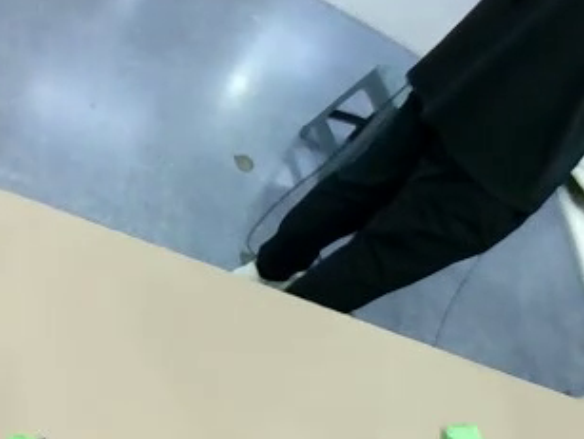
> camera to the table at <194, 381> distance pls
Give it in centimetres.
Its depth is about 61.0 cm.
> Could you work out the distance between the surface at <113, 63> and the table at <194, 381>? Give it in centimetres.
~169.7 cm
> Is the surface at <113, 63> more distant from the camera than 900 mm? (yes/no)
Yes.
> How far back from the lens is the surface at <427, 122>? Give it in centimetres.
Maybe 116.1 cm.
